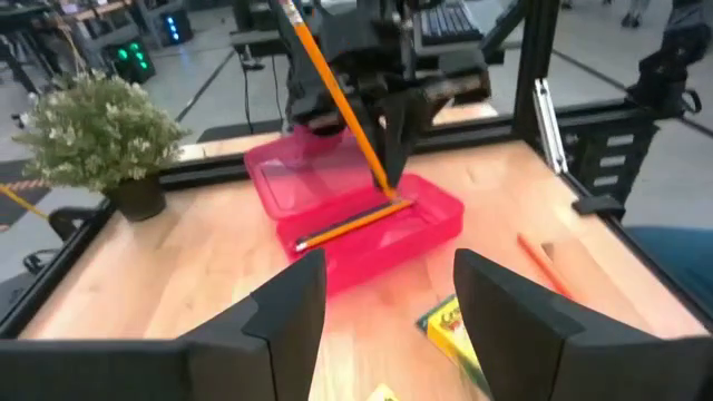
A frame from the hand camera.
Between the point at (x=208, y=115) and the point at (x=482, y=316), the object deeper in the scene is the point at (x=208, y=115).
Of the point at (x=382, y=158) and the point at (x=17, y=245), the camera is closer to the point at (x=382, y=158).
Of the pair the point at (x=462, y=233) and the point at (x=46, y=74), the one farther out is the point at (x=46, y=74).
In this image, the depth of the point at (x=176, y=302) is roughly 43 cm.
Straight-line distance, the point at (x=208, y=115) to the point at (x=462, y=233): 308 cm.
The distance from the point at (x=482, y=316) to the point at (x=46, y=74) is 476 cm.
